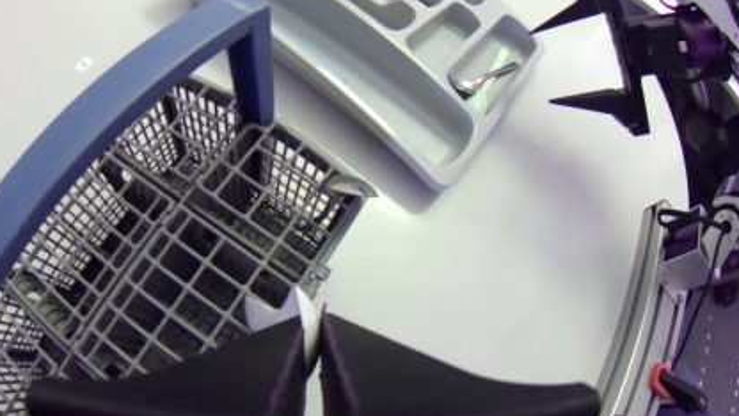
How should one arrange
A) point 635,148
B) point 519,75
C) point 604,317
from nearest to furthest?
point 604,317, point 519,75, point 635,148

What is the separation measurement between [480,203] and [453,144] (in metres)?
0.060

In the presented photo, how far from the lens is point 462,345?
0.315 meters

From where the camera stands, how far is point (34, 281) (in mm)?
146

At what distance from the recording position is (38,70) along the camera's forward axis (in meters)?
0.297

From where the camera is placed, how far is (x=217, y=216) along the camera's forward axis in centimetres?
18.3

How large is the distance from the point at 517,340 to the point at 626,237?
214 millimetres

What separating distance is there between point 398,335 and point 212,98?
0.218 m

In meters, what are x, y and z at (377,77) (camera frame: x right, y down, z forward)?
(0.010, -0.129, 0.386)

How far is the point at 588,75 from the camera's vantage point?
1.676 feet

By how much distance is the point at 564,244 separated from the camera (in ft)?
1.252

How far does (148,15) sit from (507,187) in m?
0.419

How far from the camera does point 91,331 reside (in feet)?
0.465

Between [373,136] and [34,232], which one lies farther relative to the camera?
[373,136]

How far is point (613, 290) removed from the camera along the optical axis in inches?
15.05

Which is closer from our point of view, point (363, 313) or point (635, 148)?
point (363, 313)

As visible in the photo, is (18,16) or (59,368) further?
(18,16)

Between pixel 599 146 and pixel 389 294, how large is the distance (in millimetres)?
348

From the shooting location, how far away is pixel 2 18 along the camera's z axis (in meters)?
0.305

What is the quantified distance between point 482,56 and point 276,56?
243 millimetres

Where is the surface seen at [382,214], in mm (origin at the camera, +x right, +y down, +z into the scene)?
(11, 5, 337)

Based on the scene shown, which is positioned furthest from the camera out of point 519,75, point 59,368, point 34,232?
point 519,75

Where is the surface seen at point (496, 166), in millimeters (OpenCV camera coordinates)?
(129, -42, 391)
